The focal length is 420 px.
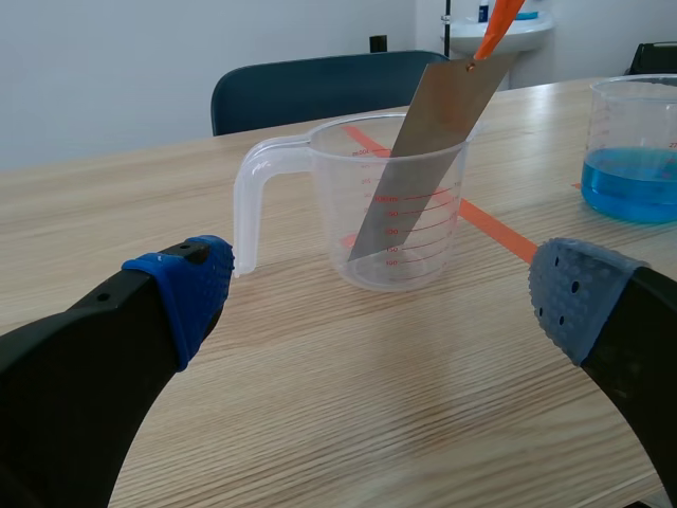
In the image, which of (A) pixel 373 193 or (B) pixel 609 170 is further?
(B) pixel 609 170

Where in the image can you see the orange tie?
[497, 25]

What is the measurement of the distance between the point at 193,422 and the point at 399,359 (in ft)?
0.331

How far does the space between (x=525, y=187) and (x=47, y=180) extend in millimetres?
541

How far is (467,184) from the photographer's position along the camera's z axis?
1.283ft

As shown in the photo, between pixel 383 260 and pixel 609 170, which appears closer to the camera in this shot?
pixel 383 260

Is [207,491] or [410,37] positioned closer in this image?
[207,491]

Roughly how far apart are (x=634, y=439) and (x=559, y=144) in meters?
0.395

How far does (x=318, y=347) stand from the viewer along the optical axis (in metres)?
0.220

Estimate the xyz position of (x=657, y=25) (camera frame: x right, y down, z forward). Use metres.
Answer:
(1.190, -0.890, 1.558)

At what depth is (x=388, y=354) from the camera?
21.3cm

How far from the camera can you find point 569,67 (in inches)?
62.39

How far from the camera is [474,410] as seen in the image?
0.179 metres

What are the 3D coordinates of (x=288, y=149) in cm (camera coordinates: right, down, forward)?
(-3.0, -6.2, 23.2)

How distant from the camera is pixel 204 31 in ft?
3.479

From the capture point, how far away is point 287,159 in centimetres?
23.3

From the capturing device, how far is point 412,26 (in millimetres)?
1235

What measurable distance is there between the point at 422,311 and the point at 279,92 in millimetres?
572

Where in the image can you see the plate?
[423,148]
